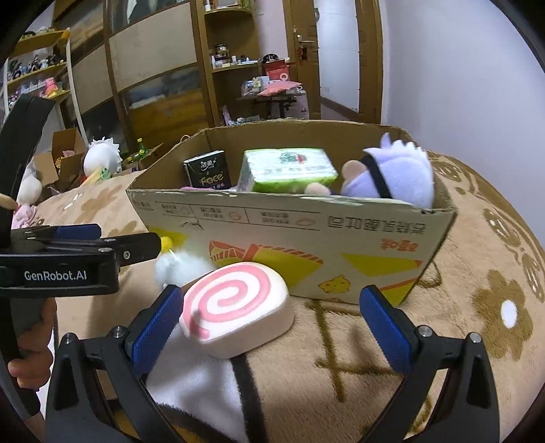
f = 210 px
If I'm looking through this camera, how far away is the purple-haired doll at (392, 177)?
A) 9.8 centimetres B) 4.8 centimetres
A) 9.8 centimetres

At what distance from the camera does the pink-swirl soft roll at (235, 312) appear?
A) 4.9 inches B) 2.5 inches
A) 4.9 inches

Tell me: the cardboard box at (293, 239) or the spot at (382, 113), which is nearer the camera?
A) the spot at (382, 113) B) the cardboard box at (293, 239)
B) the cardboard box at (293, 239)

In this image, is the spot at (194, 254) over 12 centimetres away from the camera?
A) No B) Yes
B) Yes

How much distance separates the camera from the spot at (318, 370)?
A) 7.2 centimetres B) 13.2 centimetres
B) 13.2 centimetres

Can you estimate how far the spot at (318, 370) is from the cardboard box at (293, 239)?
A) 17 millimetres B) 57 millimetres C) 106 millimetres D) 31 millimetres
C) 106 millimetres

